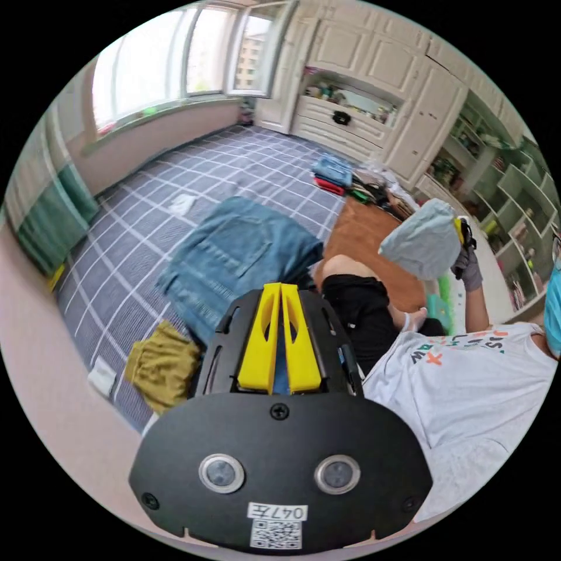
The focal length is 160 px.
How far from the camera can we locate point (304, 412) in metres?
0.05
